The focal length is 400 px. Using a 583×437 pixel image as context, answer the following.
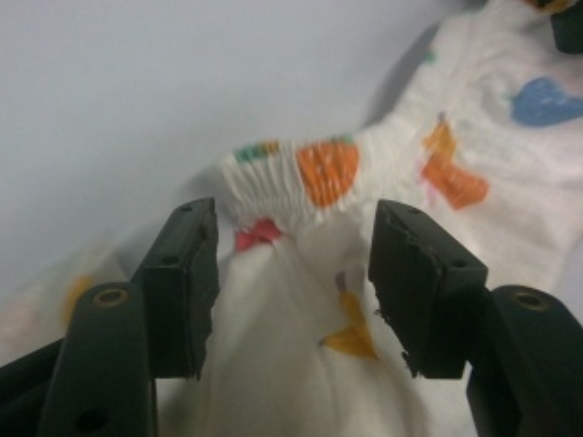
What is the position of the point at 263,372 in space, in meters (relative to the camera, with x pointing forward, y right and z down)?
(0.101, -0.007, 0.040)

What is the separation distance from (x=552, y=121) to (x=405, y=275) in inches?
4.47

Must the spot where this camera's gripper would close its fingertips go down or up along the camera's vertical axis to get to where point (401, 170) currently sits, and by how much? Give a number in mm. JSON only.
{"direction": "up", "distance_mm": 23}

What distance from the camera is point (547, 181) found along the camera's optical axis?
0.14 m

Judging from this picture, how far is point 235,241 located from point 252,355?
0.04 metres

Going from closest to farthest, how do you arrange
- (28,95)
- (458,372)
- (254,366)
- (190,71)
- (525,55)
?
(458,372), (254,366), (28,95), (190,71), (525,55)

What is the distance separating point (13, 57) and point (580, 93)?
215 millimetres

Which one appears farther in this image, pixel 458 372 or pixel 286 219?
pixel 286 219

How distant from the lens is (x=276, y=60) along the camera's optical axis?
16.4 cm

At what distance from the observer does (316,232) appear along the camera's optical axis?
119mm

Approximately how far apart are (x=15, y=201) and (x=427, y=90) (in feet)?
0.49

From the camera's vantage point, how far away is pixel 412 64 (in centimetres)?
18.3

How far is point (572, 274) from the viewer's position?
166mm

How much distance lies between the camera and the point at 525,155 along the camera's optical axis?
0.484ft

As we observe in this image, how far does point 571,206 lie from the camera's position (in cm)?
13.9

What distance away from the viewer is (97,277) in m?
0.11

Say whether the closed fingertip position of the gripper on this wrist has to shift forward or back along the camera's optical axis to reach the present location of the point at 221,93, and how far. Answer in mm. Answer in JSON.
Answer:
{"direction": "forward", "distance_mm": 37}

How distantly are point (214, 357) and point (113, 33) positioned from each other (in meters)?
0.13

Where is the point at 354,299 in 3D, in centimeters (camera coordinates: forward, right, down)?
(11.2, 1.7, 2.3)

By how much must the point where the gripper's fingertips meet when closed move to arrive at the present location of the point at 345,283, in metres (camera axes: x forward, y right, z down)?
(0.000, 0.015, 0.011)

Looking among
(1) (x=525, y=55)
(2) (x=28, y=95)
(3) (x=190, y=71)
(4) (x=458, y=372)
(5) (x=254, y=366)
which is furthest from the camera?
(1) (x=525, y=55)

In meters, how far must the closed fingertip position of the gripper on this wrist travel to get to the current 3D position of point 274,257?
0.009

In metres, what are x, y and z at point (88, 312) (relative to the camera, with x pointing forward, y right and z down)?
(0.063, -0.034, 0.016)

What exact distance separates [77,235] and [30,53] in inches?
2.84

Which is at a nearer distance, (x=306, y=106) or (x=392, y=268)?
(x=392, y=268)

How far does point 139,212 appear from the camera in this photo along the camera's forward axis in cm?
12.7

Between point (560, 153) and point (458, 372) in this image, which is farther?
point (560, 153)
